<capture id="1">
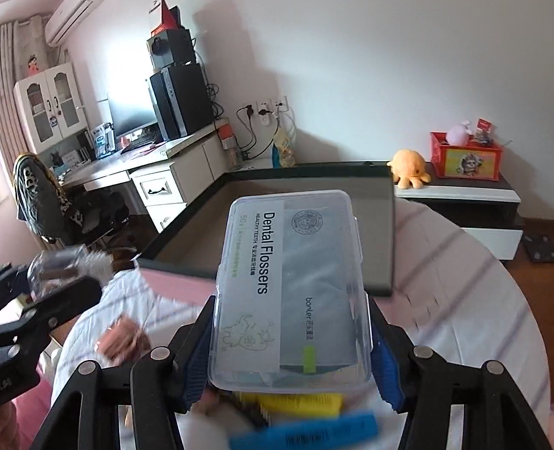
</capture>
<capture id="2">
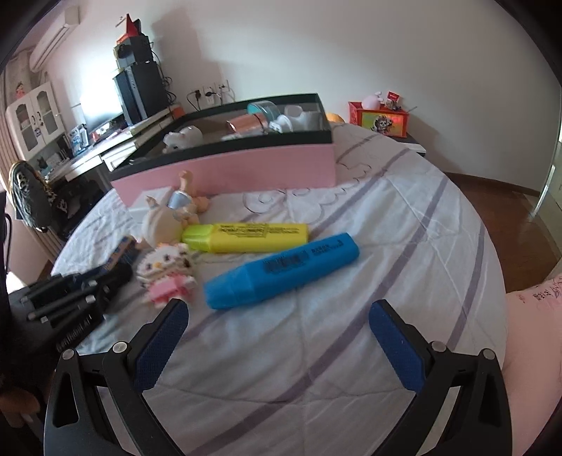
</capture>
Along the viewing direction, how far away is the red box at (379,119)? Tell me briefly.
About 97.3 cm from the camera.

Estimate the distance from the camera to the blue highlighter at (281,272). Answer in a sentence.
It's about 13.0 cm away.

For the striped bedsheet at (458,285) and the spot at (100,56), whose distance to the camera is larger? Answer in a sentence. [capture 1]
It would be the spot at (100,56).

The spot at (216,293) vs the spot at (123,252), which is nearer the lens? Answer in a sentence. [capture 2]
The spot at (216,293) is closer.

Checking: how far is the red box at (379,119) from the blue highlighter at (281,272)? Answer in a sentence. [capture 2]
That's roughly 123.2 cm.

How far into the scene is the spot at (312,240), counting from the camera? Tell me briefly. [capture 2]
Depth: 16.0 cm.

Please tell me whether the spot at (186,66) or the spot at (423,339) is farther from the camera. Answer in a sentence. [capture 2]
The spot at (186,66) is farther.

